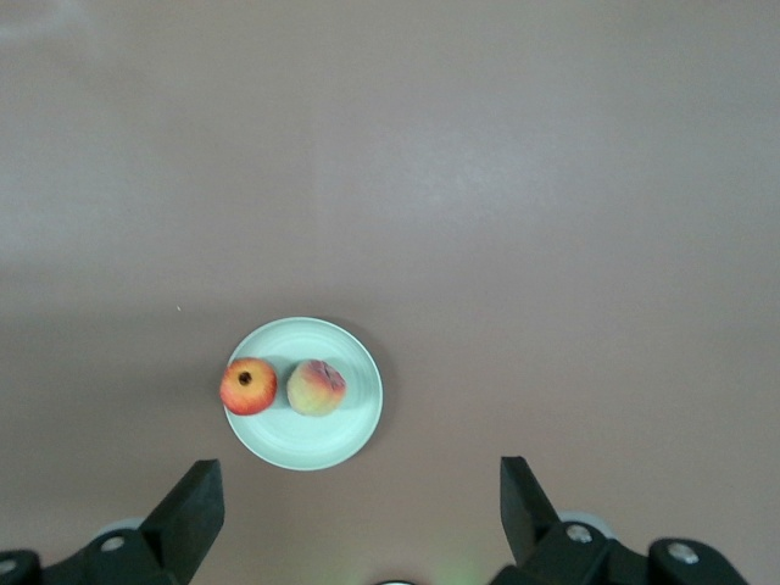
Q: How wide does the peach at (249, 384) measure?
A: About 2.8 inches.
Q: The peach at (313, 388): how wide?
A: Something like 3.0 inches.
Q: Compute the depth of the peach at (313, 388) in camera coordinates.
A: Around 24.3 inches.
